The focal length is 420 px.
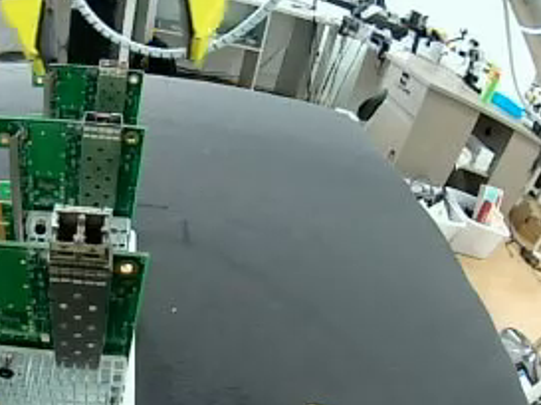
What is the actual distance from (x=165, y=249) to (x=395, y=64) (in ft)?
6.487

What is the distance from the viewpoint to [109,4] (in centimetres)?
208.8

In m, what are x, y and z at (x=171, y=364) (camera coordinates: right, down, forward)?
(-0.060, 0.102, 0.245)

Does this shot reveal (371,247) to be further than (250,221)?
Yes

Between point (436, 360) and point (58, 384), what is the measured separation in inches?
12.50

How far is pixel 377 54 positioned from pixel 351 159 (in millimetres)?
1767

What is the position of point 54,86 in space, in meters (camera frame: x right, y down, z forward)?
(-0.118, -0.070, 0.209)

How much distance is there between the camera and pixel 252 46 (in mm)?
2598

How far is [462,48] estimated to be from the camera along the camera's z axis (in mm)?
2703

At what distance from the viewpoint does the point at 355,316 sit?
1.124ft

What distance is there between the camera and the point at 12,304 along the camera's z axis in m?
0.104

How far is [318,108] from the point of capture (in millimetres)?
756

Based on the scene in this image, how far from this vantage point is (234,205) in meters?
0.415

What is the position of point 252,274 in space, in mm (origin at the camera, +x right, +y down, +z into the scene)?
(-14, 59, 340)

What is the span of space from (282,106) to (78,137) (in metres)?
0.570

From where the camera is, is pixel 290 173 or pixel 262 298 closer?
pixel 262 298

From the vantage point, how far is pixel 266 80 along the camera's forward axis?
9.769ft

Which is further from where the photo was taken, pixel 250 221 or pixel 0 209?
pixel 250 221

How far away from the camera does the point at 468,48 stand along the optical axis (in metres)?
2.669

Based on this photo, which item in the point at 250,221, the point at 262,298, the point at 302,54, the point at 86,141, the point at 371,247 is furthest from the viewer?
the point at 302,54

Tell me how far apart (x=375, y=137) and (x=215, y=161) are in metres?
1.824

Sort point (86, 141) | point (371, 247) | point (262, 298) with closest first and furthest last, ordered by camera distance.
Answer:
point (86, 141), point (262, 298), point (371, 247)

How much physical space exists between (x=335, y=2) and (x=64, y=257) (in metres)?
2.581
